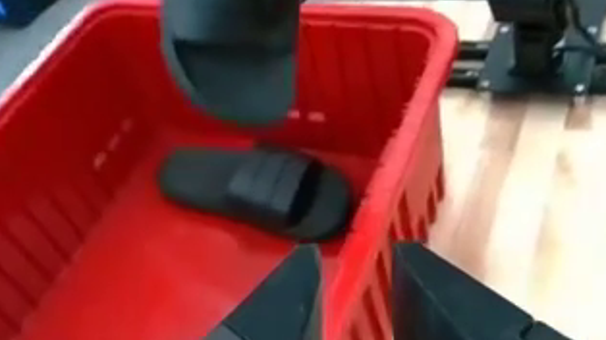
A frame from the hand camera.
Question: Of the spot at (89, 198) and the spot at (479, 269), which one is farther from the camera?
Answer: The spot at (89, 198).

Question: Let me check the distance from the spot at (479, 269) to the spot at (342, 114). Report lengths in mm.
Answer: 226 millimeters.

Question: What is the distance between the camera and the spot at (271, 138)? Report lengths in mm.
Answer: 797 millimeters.

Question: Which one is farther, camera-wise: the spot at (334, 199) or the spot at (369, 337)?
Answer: The spot at (334, 199).

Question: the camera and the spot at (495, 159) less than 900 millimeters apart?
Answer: Yes.

